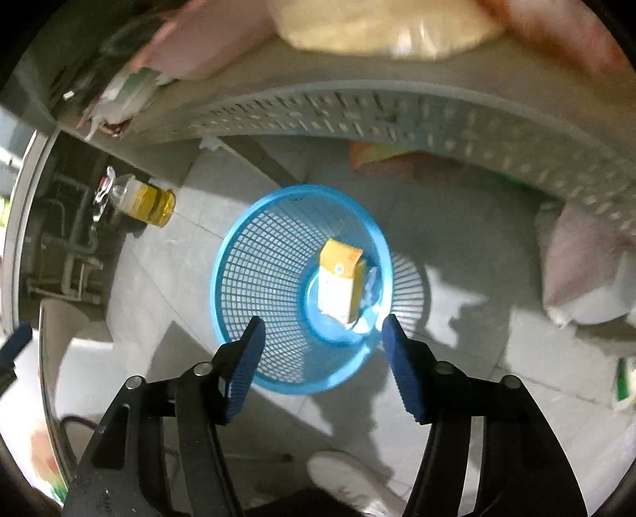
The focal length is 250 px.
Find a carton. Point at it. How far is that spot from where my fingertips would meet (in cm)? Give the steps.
Where the fingertips would meet: pixel (327, 330), depth ≈ 12.9 cm
Carton: pixel (339, 284), depth ≈ 40.1 cm
Ahead = object depth - fingertip depth = 40.1 - 12.9 = 27.2 cm
Right of the fingertips ≈ 2.3 cm
Down from the fingertips ≈ 0.0 cm
Total distance = sqrt(ahead^2 + right^2 + down^2) = sqrt(27.2^2 + 2.3^2 + 0.0^2) = 27.3 cm
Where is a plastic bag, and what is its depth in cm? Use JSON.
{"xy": [371, 280], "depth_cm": 41.3}
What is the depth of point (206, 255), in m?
0.71
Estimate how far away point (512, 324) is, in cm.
33.0
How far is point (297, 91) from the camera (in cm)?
14.9
